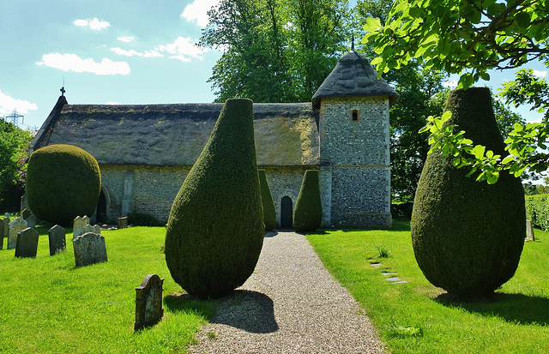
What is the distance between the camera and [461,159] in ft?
10.6

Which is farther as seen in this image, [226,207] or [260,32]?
[260,32]

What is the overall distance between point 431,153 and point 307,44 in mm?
26890

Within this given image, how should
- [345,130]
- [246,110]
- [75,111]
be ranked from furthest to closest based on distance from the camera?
[75,111], [345,130], [246,110]

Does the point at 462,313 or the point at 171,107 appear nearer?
the point at 462,313

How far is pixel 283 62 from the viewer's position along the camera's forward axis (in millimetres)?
31250

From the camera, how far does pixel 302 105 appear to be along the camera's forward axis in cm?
2316

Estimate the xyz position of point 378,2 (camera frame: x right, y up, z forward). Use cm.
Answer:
(846, 1420, 2923)

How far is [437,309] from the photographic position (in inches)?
215

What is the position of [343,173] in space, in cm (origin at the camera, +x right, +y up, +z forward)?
(385, 19, 2008)

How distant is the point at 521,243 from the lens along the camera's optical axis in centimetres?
570

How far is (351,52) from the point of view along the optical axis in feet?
72.1

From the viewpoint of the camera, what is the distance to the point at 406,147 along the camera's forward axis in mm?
28688

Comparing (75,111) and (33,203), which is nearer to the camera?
(33,203)

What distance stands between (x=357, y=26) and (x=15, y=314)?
31.3 m

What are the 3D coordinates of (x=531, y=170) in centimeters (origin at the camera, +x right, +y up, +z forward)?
(219, 6, 307)

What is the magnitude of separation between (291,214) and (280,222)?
708 mm

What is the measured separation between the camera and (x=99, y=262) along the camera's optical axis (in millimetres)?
8906

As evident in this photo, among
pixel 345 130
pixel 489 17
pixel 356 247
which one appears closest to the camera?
pixel 489 17

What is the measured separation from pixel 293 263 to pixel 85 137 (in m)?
18.4

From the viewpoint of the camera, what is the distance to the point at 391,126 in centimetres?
2862

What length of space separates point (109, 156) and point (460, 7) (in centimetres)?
2164

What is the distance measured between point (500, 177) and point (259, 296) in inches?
175
